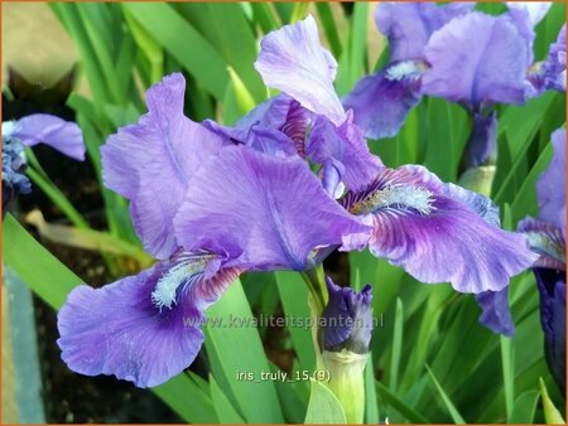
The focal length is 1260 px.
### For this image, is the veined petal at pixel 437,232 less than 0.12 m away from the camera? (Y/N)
N

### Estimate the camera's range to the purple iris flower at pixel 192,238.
0.265 m

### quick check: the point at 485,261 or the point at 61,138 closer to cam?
the point at 485,261

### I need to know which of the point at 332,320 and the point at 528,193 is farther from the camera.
the point at 528,193

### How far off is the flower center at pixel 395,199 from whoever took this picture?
0.285 m

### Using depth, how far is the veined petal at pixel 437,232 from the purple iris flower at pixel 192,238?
0.053 m

